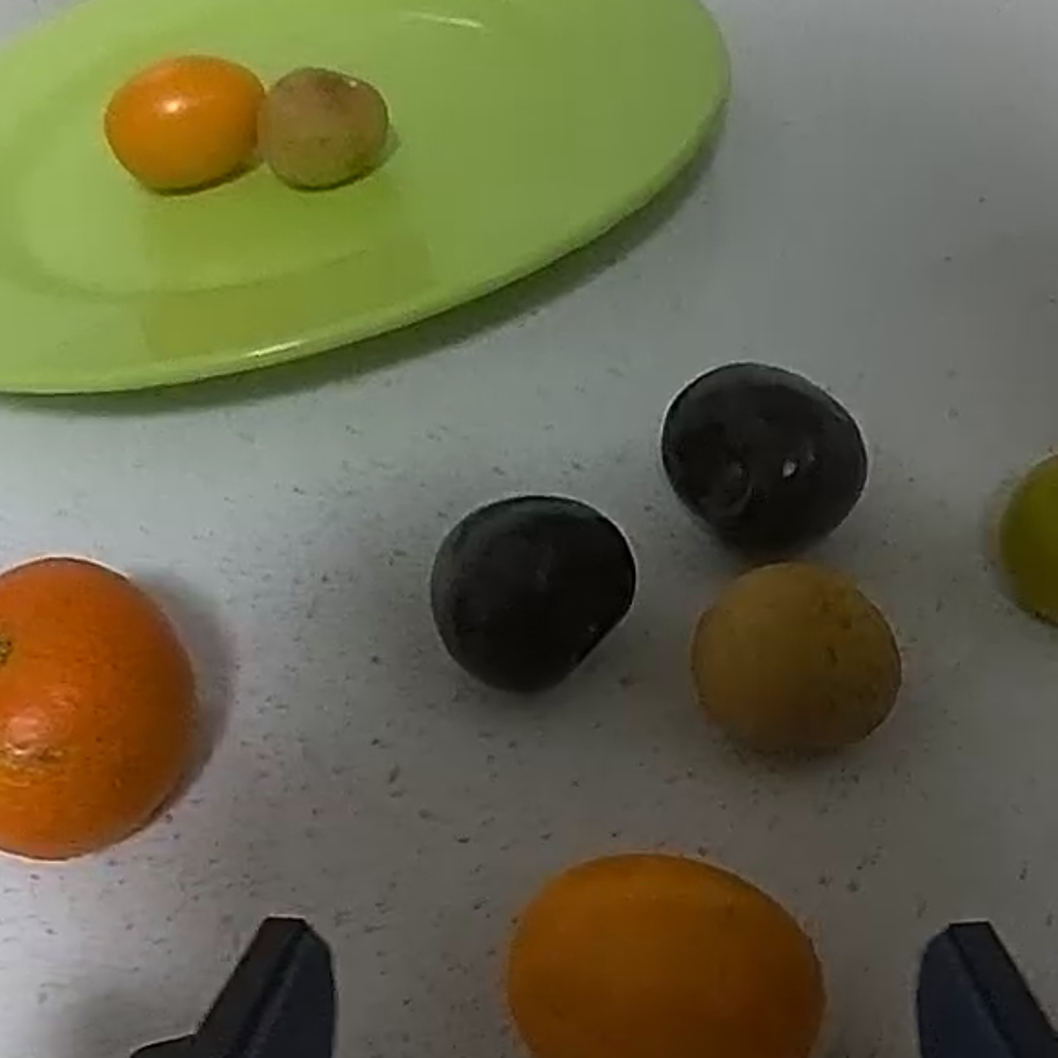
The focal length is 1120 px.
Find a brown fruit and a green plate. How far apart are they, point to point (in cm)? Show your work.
Brown fruit: at (794, 661), depth ≈ 13.9 cm
Green plate: at (563, 144), depth ≈ 22.3 cm
Difference across the image ≈ 11.6 cm
Depth difference = 22.3 - 13.9 = 8.4 cm
Distance = √(difference across the image² + depth difference²) = √(11.6² + 8.4²) = 14.3 cm
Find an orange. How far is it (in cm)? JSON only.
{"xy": [667, 987], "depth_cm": 11.0}
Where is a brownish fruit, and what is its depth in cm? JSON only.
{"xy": [321, 130], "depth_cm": 21.0}
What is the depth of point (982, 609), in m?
0.167
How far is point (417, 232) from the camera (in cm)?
21.0
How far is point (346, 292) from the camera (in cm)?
19.0
